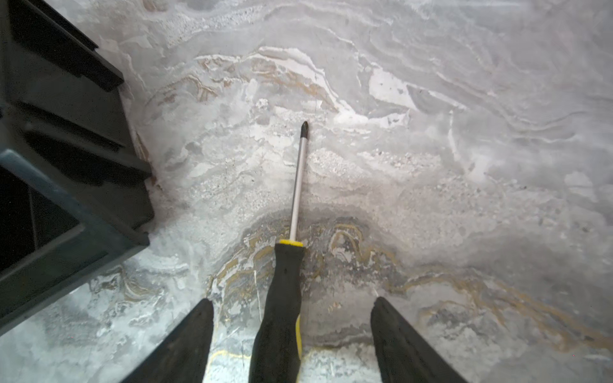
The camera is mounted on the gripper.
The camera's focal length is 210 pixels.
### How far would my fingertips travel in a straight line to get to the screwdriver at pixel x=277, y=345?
Approximately 2.2 centimetres.

